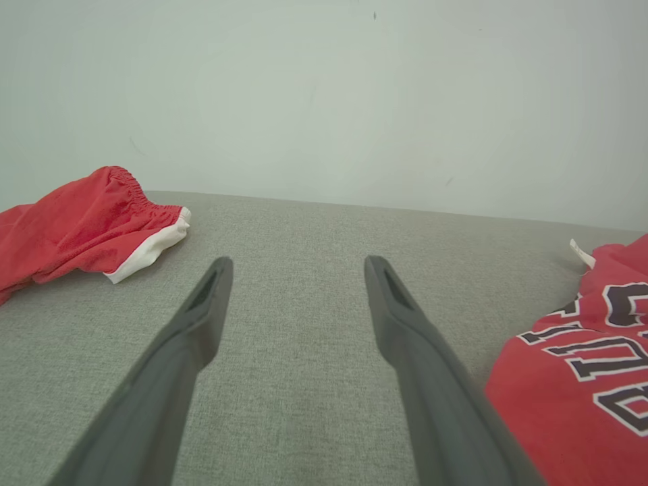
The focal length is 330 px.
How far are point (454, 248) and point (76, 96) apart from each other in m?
0.684

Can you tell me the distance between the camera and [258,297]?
26.9 centimetres

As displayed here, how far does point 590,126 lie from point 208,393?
2.465 ft

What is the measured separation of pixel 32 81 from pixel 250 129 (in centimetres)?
40.8

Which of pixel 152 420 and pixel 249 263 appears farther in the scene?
pixel 249 263

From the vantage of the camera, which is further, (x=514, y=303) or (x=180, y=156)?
(x=180, y=156)

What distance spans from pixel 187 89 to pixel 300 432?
1.920ft

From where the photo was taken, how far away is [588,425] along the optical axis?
0.538 feet

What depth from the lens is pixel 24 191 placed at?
2.065ft

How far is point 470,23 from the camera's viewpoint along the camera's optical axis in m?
0.532

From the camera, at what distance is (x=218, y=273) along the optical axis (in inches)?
3.81

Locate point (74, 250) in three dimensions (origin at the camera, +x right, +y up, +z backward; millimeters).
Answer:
(-204, -5, -244)

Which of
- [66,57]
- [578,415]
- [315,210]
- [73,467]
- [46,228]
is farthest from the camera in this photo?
[66,57]

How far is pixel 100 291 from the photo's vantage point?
255 millimetres

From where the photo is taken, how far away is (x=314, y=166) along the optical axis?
24.90 inches

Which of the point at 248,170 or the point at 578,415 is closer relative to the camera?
the point at 578,415

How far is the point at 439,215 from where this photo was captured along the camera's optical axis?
1.541 feet

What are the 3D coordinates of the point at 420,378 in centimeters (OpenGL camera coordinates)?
(2.1, -3.0, -7.3)

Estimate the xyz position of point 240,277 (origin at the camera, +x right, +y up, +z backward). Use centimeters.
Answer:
(-7.6, -3.2, -28.8)

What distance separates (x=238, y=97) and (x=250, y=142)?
0.078 metres

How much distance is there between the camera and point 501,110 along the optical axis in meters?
0.595

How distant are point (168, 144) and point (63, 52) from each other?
8.98 inches

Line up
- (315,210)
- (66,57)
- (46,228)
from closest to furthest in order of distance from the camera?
(46,228)
(315,210)
(66,57)
